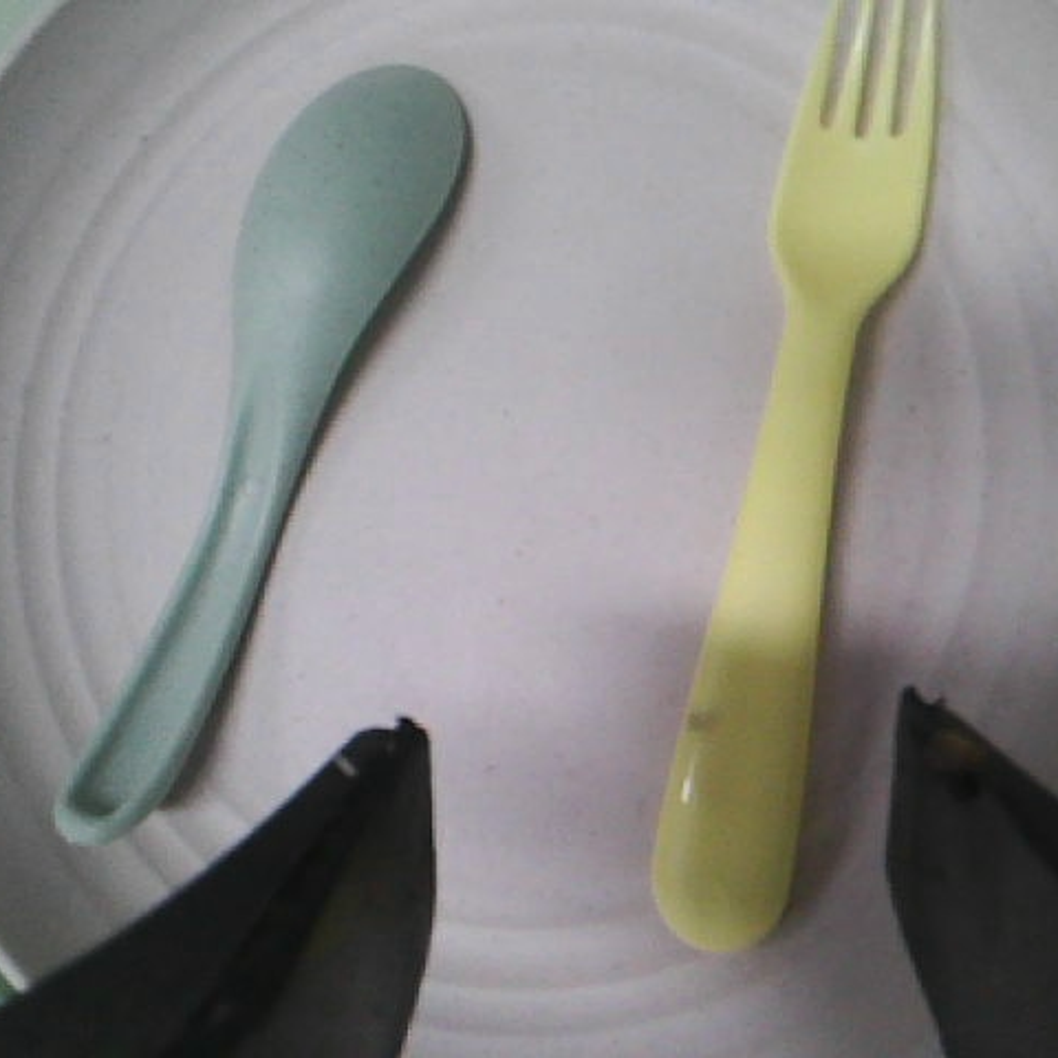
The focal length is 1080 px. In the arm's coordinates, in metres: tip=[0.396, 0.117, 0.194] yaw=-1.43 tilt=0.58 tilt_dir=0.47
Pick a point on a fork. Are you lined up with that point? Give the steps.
Fork: at (854, 177)
Spot straight below the gripper: (735, 768)
Gap right in the picture ≈ 0.024 m
Gap up in the picture ≈ 0.098 m
Picture right, in the arm's axes = (cos(yaw), sin(yaw)) = (cos(-1.43), sin(-1.43)) = (0.140, -0.990)
Picture up, in the arm's axes = (-sin(yaw), cos(yaw)) = (0.990, 0.140)
Move = gap right · picture right + gap up · picture up = 0.024 · (0.140, -0.990) + 0.098 · (0.990, 0.140) = (0.100, -0.010) m
Goal = tip + move = (0.396, 0.117) + (0.100, -0.010) = (0.496, 0.107) m
Length of the move = √(0.100² + (-0.010)²) = 0.100 m
Lined up (within 0.02 m)? 0.100 ≥ 0.02, so no
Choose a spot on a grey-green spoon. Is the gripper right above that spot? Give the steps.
Grey-green spoon: at (349, 197)
Spot straight below the gripper: (735, 768)
Gap right in the picture ≈ -0.062 m
Gap up in the picture ≈ 0.098 m
Picture right, in the arm's axes = (cos(yaw), sin(yaw)) = (cos(-1.43), sin(-1.43)) = (0.140, -0.990)
Picture up, in the arm's axes = (-sin(yaw), cos(yaw)) = (0.990, 0.140)
Move = gap right · picture right + gap up · picture up = -0.062 · (0.140, -0.990) + 0.098 · (0.990, 0.140) = (0.088, 0.075) m
Goal = tip + move = (0.396, 0.117) + (0.088, 0.075) = (0.484, 0.192) m
Length of the move = √(0.088² + 0.075²) = 0.116 m
Lined up (within 0.02 m)? 0.116 ≥ 0.02, so no
